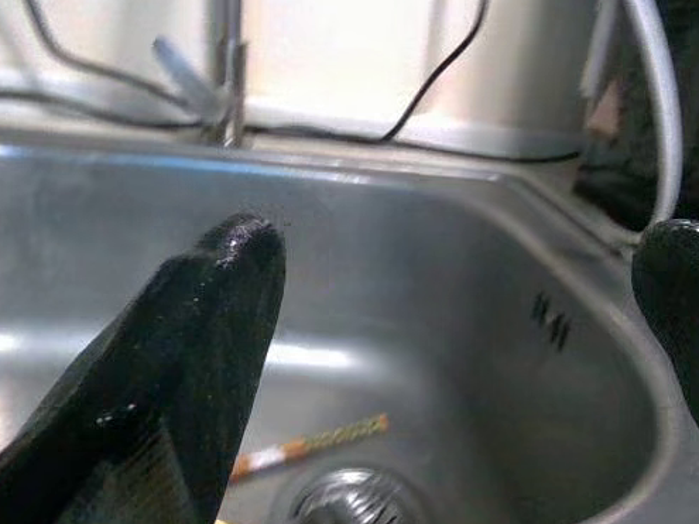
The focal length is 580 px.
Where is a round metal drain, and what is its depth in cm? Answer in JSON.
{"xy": [373, 507], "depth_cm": 39.5}
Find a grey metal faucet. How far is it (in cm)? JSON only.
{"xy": [216, 103], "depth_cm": 46.1}
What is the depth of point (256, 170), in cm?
48.2
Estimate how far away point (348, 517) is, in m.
0.387
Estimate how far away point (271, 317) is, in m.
0.094
